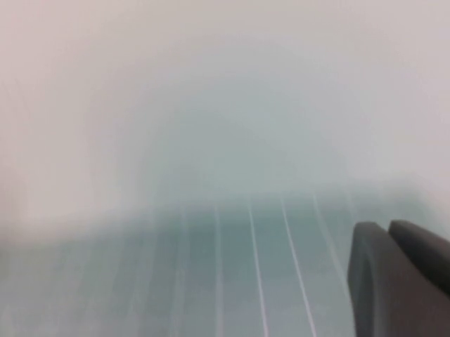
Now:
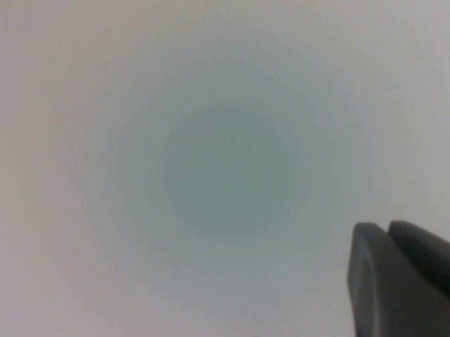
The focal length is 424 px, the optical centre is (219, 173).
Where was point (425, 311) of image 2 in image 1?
on the gripper
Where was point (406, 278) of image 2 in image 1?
on the gripper
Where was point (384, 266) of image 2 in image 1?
on the gripper
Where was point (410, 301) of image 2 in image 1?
on the gripper
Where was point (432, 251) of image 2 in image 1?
on the gripper
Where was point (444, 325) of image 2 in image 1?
on the gripper
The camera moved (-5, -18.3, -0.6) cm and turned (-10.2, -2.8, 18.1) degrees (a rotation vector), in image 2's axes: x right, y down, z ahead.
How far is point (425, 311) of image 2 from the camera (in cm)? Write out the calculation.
In image 1: it moves with the camera, so can't triangulate
Depth ~ 5.8 cm
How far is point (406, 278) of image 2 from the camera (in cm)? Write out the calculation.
In image 1: it moves with the camera, so can't triangulate
Depth ~ 7.5 cm
